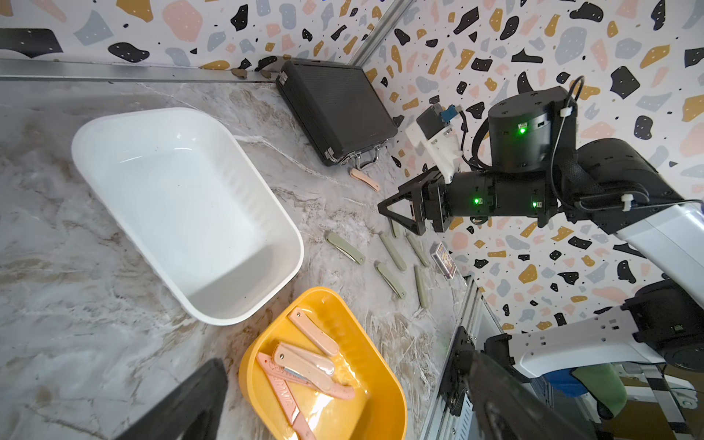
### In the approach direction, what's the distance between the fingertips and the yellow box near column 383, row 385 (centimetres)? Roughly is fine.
18 centimetres

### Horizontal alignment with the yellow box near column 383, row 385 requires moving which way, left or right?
right

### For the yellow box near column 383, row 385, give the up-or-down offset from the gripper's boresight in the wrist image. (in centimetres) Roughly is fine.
29 centimetres down

